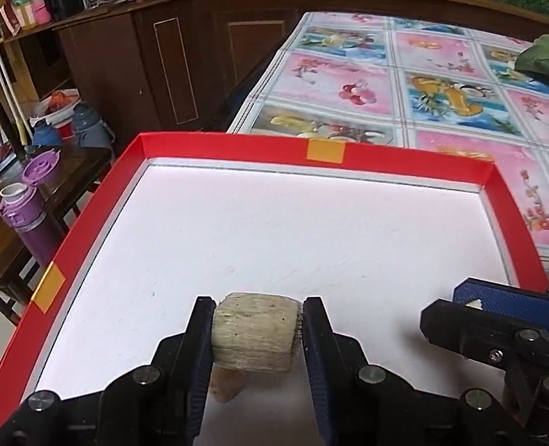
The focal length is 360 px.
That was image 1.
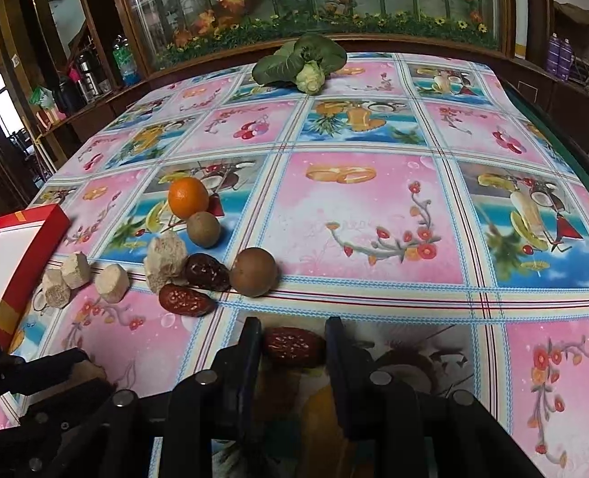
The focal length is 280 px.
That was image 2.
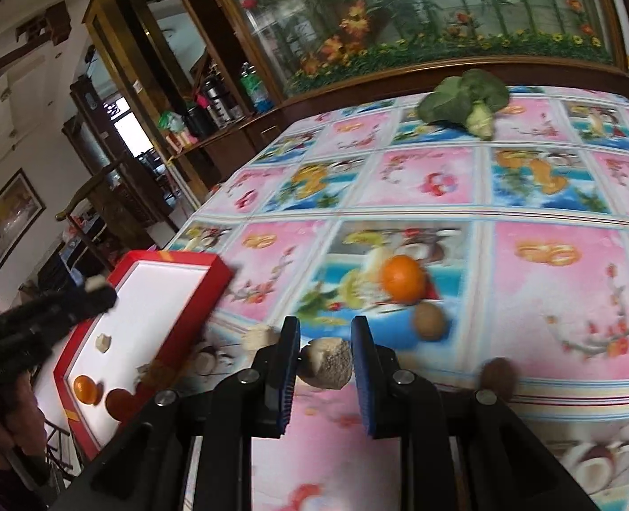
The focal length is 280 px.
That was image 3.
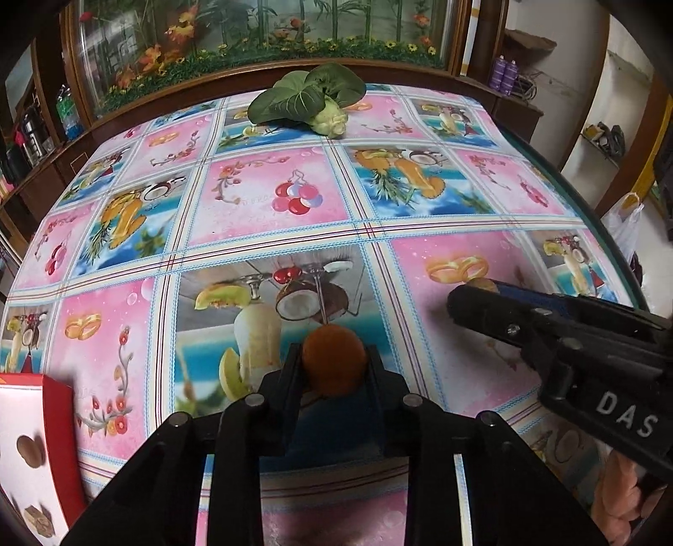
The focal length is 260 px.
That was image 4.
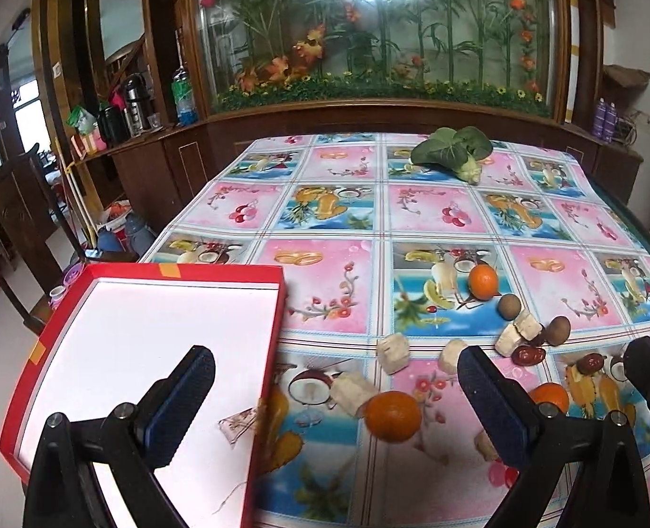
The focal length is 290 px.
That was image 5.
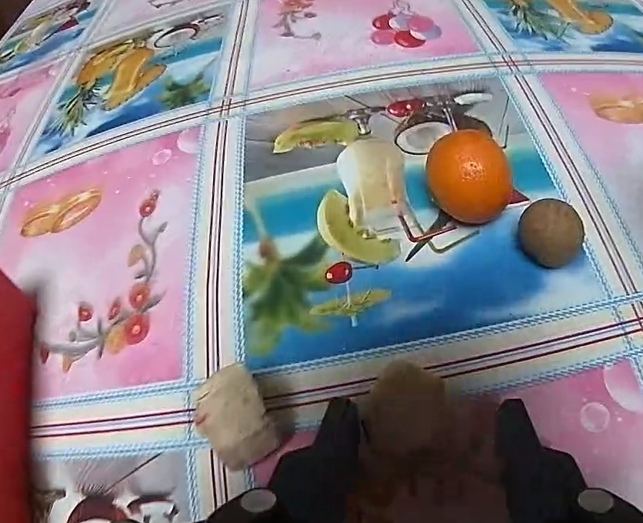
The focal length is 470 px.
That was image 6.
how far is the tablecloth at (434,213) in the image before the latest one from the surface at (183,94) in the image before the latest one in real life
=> Approx. 136cm.
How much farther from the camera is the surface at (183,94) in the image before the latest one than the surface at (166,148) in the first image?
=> 88cm.
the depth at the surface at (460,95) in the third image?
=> Approx. 28cm.
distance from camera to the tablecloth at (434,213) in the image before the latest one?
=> Approx. 36cm.
